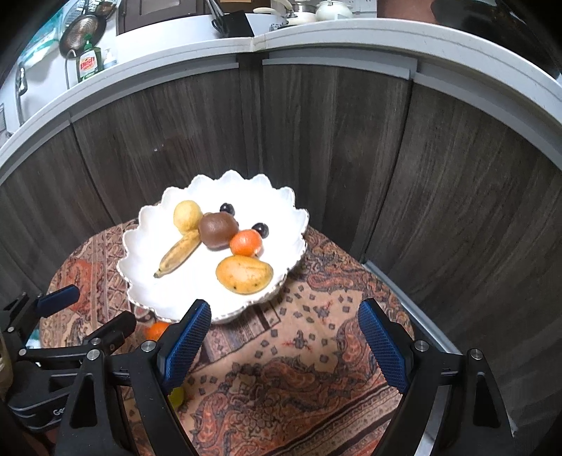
Q: Work out which of the point at (206, 247) and the point at (451, 229) is closer to the camera. Answer in a sentence.
A: The point at (451, 229) sits closer.
Q: Work out which of the point at (191, 393) and the point at (352, 249) is closer to the camera. Answer in a sentence.
A: The point at (191, 393) sits closer.
Q: Work out which of the point at (309, 155) and the point at (414, 236) is closer to the camera. Answer in a sentence.
A: The point at (414, 236) sits closer.
